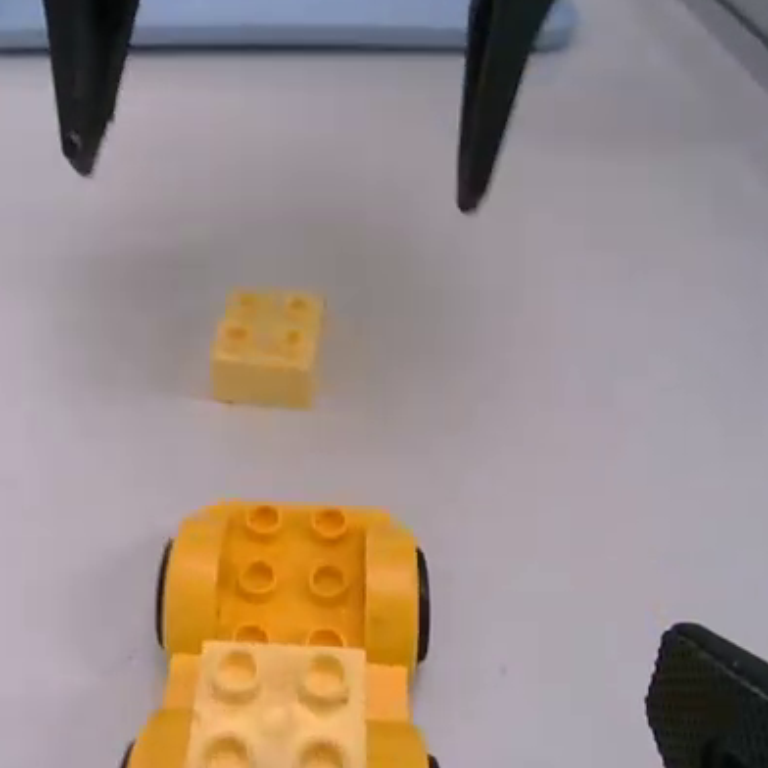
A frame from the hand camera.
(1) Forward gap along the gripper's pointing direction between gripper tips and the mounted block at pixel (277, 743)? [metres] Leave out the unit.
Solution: 0.024
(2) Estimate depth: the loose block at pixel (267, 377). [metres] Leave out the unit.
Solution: 0.241
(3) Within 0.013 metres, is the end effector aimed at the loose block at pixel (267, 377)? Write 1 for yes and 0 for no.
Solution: 0
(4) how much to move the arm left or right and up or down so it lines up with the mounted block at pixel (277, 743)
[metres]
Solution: left: 0.003, then down: 0.044
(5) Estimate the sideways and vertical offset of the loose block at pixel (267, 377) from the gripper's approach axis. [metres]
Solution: left: 0.007, then down: 0.030
